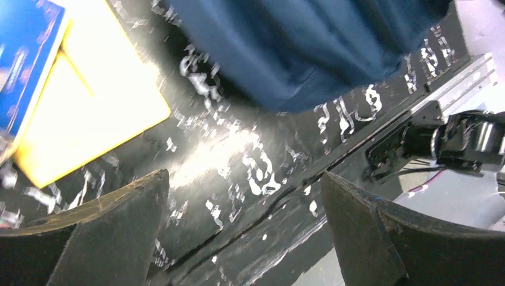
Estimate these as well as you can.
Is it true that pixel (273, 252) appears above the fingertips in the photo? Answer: no
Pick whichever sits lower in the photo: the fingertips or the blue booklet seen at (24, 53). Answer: the fingertips
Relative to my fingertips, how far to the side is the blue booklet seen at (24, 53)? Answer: 7.8 in left
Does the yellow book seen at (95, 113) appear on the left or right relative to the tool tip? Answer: left
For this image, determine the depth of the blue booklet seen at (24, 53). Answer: 8.9 in
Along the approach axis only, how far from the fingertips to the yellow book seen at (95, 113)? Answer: 4.5 in
